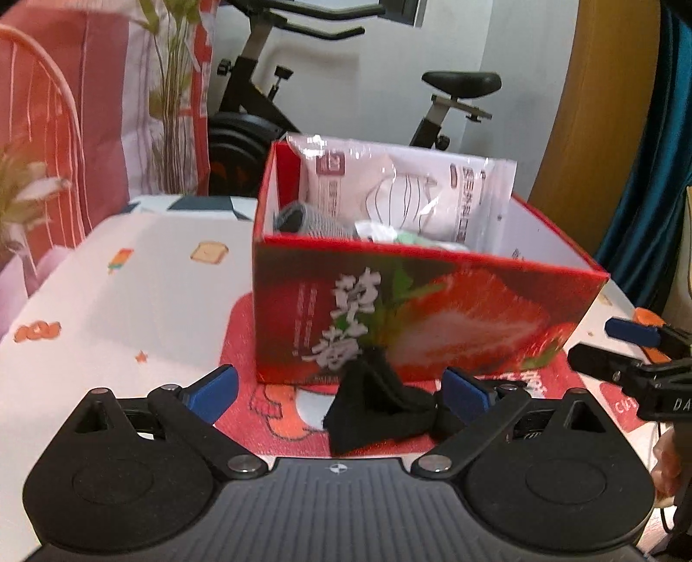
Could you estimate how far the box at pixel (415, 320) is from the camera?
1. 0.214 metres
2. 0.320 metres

1. 0.214 metres

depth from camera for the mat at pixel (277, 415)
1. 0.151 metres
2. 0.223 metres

2. 0.223 metres

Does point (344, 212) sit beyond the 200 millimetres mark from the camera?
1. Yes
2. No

1. Yes

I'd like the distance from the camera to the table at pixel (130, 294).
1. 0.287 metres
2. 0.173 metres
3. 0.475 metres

1. 0.287 metres

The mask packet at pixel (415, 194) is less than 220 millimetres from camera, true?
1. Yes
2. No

2. No

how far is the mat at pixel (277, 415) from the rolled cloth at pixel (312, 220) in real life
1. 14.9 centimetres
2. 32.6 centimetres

1. 14.9 centimetres

